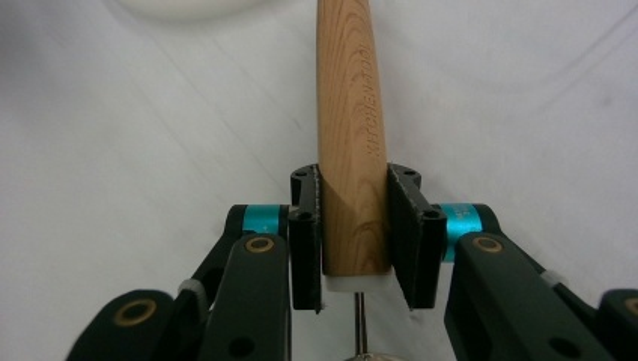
(1) distance from camera to the handle at (351, 113)?
A. 5.4 centimeters B. 1.6 centimeters C. 10.0 centimeters D. 2.9 centimeters
Solution: C
(2) Is the point at (316, 169) nearer to the point the photo was taken from than the point at (267, 248)?
A. Yes B. No
Solution: B
(3) Is the point at (587, 44) farther from the camera than the point at (158, 164)?
A. Yes B. No
Solution: B
(4) Roughly how much farther back than the point at (510, 80) is the point at (164, 187)?
A. 1.6 centimeters B. 4.3 centimeters C. 3.1 centimeters D. 2.2 centimeters
Solution: B
(5) Depth estimate for the point at (387, 208), please.
A. 13.9 centimeters B. 9.2 centimeters
Solution: B
